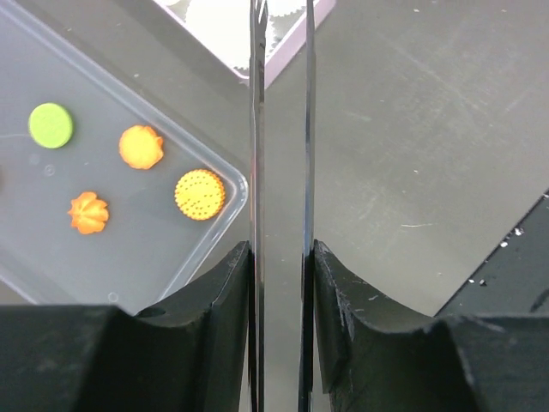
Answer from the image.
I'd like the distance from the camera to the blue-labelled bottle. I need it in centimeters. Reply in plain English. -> I can't answer that: there isn't a blue-labelled bottle in the photo.
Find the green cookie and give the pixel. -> (51, 125)
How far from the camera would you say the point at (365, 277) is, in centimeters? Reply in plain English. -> Maybe 32.5 centimetres.
